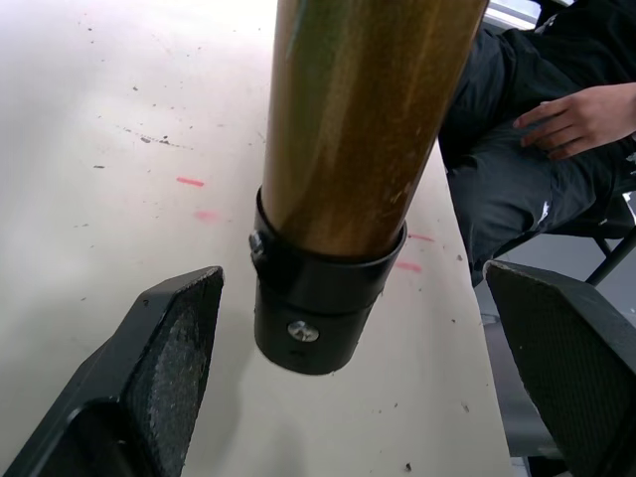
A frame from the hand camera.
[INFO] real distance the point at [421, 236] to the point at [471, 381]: 7.0 cm
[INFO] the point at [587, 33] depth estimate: 83.0 cm
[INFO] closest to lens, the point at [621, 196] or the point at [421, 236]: The point at [421, 236]
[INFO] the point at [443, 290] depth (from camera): 17.1 cm
